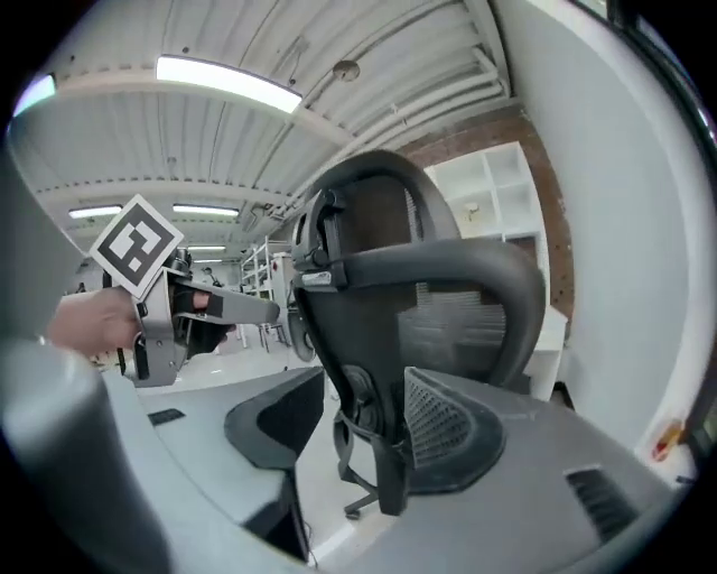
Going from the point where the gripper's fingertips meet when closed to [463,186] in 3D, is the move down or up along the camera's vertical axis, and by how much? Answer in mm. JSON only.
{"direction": "up", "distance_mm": 935}

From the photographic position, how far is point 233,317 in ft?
0.468

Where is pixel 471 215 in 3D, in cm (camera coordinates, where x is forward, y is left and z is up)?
(121.0, -91.6, 57.1)

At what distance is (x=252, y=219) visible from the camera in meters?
3.414

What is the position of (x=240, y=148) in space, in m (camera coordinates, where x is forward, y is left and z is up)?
(1.671, 1.660, 1.879)

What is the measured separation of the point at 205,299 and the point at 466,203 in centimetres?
160.5

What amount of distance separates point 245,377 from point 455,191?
115.35 inches

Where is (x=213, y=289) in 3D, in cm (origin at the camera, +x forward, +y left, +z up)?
(13.0, 13.8, -0.5)

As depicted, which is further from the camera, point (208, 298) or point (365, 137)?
point (365, 137)

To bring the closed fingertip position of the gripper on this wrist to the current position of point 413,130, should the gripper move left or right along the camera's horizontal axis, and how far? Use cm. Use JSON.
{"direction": "right", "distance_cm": 58.8}

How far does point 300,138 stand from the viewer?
180.1 centimetres

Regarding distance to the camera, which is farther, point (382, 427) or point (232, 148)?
point (232, 148)

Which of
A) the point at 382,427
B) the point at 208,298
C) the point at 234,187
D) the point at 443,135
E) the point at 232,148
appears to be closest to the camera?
the point at 208,298

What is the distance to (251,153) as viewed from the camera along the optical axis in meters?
1.833

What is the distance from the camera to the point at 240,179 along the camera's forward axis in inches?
92.78

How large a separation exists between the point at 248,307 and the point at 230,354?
3.013 metres

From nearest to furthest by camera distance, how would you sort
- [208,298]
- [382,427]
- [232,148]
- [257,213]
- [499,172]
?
[208,298] → [382,427] → [499,172] → [232,148] → [257,213]

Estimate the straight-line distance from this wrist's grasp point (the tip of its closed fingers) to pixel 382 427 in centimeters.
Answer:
45.7

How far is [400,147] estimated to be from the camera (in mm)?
1707

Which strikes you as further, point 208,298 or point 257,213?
point 257,213

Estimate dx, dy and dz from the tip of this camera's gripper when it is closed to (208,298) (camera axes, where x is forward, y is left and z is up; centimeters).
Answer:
(2.0, 13.4, 4.0)

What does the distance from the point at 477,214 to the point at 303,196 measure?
105.74 inches

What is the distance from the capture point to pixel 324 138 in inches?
73.36

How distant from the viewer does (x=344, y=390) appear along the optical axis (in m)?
0.477

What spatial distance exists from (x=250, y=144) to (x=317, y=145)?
939mm

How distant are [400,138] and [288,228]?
3.096m

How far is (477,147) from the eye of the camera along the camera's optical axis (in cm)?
116.1
